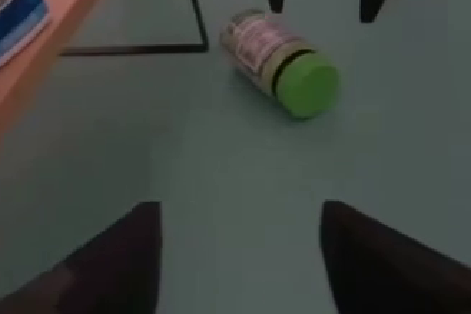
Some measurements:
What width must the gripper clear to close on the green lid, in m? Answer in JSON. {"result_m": 0.043}
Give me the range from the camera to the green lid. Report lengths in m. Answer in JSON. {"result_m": 0.329}
